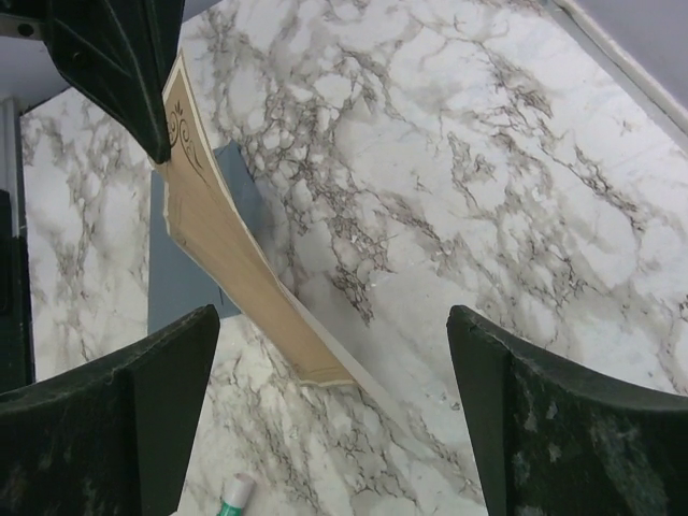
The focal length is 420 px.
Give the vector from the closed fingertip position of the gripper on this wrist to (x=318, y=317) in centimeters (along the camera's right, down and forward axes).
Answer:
(-2.2, 3.6, 26.5)

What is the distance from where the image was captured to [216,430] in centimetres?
40.1

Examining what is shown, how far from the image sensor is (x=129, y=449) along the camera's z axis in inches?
3.56

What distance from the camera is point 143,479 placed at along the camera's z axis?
3.78 inches

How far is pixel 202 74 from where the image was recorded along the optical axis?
0.583m

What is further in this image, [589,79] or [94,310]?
[94,310]

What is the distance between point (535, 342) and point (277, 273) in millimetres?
255

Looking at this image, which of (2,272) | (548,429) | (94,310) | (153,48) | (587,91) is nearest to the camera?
(548,429)

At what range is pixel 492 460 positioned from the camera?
106 mm

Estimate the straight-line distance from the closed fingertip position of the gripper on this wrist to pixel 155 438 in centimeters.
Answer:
6.7

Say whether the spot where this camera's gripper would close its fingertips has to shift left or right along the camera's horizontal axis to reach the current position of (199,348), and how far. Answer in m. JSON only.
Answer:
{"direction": "left", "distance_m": 0.041}

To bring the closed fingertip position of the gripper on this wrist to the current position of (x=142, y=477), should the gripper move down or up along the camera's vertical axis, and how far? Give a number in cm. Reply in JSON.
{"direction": "down", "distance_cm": 3.0}

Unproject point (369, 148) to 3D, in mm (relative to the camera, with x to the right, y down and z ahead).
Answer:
(24, -124, 467)

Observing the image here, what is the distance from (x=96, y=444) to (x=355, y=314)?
1.086ft

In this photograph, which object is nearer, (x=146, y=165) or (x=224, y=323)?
(x=224, y=323)

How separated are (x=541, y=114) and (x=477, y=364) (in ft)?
1.290

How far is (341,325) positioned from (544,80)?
1.091ft

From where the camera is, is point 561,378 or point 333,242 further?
point 333,242

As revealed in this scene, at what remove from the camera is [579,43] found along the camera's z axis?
44.4 centimetres

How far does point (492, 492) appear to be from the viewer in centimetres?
10.6

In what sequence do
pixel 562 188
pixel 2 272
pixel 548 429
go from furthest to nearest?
pixel 2 272, pixel 562 188, pixel 548 429

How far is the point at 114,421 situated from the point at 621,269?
393 millimetres

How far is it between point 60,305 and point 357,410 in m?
0.389

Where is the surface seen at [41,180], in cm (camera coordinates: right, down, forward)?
(-43.9, -11.6, 59.7)

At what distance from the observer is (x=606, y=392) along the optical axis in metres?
0.072

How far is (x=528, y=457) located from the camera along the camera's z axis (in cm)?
8.5

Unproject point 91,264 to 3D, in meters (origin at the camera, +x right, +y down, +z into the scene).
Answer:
(-0.315, 0.005, 0.516)
